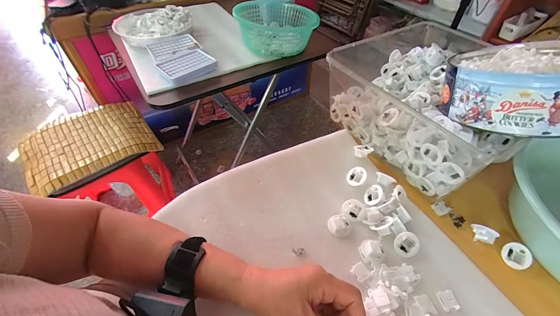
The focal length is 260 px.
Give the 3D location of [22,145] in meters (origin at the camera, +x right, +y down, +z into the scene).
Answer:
(-0.833, -0.041, 0.840)

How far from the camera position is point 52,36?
0.946 meters

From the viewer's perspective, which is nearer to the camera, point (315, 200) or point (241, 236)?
point (241, 236)

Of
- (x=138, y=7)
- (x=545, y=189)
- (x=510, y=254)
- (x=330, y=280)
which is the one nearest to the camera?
(x=330, y=280)

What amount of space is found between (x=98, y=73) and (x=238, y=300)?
3.939 feet

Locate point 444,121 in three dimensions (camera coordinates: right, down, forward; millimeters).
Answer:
(234, -52, 370)

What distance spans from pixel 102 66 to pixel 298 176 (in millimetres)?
1071

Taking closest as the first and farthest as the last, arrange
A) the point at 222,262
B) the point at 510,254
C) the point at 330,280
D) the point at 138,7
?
the point at 330,280
the point at 222,262
the point at 510,254
the point at 138,7

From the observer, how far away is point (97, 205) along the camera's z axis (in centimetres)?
33.0

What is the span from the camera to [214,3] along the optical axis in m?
1.023

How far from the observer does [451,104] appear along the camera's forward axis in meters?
0.374

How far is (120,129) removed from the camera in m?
0.891

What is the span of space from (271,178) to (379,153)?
0.204m

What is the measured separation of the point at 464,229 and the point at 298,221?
0.247 m

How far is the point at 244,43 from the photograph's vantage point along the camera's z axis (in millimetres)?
740

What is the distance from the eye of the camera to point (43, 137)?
0.856 metres

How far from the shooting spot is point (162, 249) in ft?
0.990

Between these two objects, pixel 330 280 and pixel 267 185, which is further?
pixel 267 185

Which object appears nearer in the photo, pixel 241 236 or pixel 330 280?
pixel 330 280

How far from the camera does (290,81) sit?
5.186ft

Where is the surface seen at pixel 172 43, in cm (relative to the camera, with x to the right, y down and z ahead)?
(-30.8, -32.7, 74.0)

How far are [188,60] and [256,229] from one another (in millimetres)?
529

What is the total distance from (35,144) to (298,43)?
891 mm
